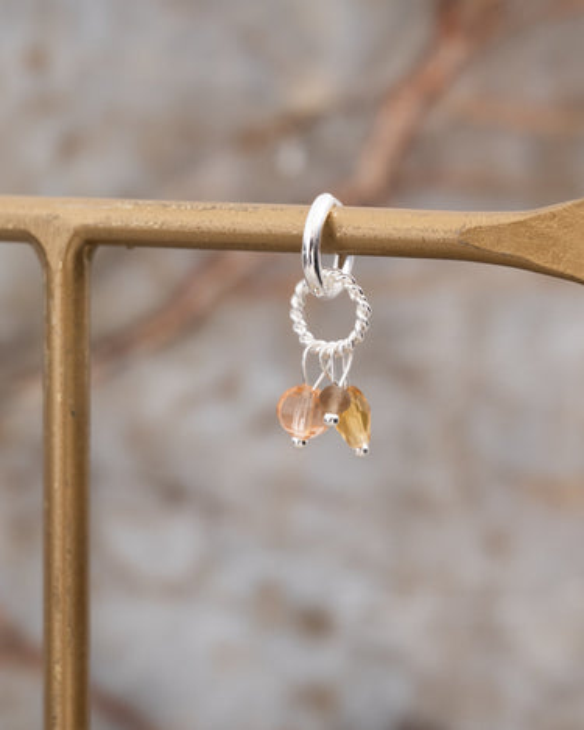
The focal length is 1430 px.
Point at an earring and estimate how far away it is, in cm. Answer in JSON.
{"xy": [330, 355], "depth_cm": 17.1}
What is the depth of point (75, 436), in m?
0.17
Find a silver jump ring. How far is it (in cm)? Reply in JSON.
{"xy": [315, 248], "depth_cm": 15.5}
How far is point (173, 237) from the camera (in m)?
0.16
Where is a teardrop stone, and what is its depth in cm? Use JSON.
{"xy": [355, 422], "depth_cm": 17.6}
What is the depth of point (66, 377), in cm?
16.4
